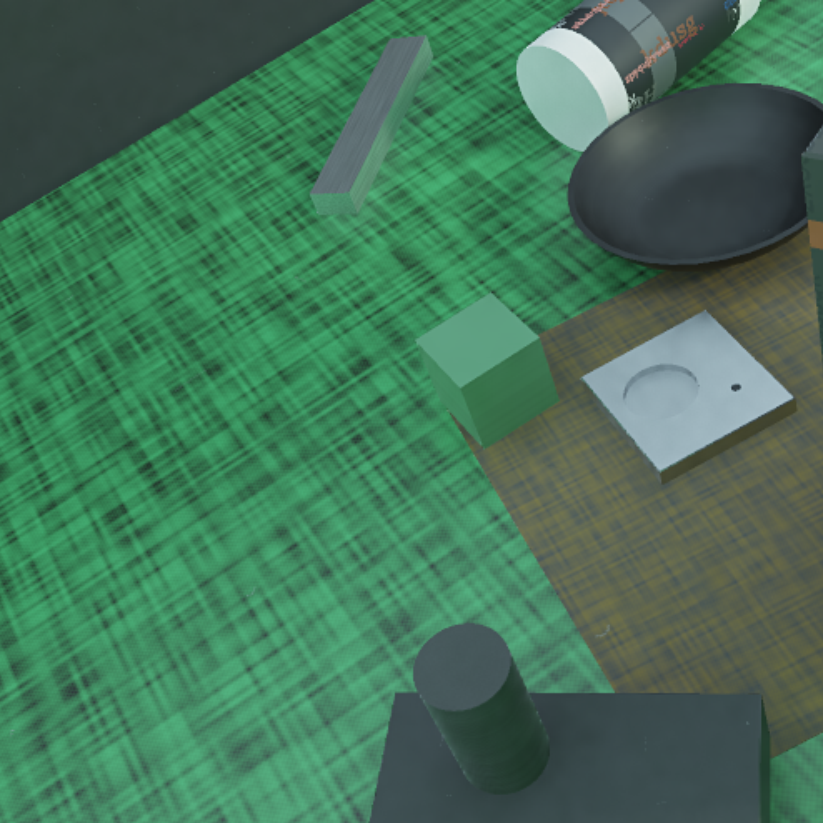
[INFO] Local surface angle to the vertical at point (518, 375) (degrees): 0
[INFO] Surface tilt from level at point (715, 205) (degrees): 0
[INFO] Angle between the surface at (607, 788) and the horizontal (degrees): 0
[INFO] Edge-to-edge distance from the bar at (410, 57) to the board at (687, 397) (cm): 19.3
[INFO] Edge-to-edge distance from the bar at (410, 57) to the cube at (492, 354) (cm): 15.2
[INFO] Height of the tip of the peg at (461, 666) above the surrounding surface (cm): 5.4
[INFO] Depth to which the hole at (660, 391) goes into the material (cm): 0.4
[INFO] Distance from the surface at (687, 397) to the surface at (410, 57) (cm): 31.6
